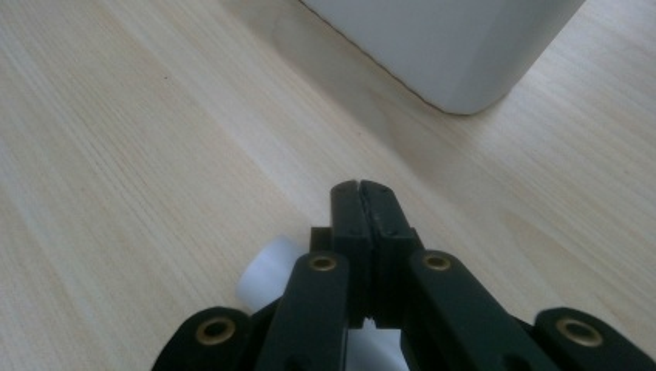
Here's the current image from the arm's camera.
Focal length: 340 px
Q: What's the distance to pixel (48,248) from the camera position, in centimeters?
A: 12.2 cm.
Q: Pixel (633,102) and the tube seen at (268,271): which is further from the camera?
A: Pixel (633,102).
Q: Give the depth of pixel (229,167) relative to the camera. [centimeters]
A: 14.4 cm.
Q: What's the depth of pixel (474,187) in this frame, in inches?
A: 5.9 in.
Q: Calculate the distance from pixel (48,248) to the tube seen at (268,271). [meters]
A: 0.090 m.
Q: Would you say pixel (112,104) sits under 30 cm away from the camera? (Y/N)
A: Y.
